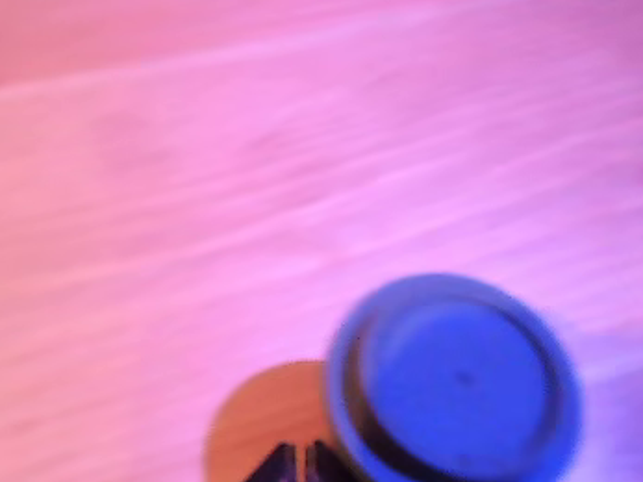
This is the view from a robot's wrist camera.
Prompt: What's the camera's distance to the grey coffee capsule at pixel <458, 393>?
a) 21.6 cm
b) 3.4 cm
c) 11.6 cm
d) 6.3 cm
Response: c

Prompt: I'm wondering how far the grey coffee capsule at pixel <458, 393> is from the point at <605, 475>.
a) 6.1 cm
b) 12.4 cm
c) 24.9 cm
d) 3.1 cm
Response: a

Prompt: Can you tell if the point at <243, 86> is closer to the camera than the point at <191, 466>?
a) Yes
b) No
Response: b

